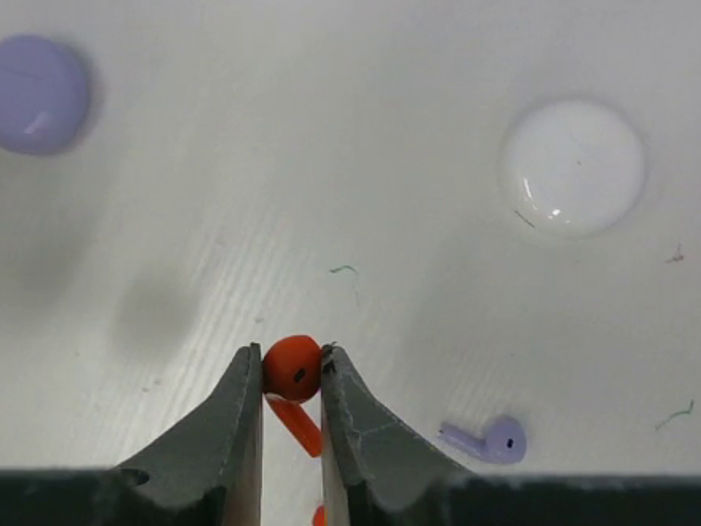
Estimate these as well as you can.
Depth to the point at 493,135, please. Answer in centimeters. Depth: 24.7 centimeters.
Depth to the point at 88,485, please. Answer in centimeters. Depth: 3.2 centimeters.
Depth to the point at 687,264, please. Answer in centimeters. Depth: 23.8 centimeters.
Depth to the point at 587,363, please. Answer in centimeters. Depth: 23.9 centimeters.
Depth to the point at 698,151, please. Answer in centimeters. Depth: 24.1 centimeters.
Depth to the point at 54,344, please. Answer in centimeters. Depth: 25.7 centimeters.
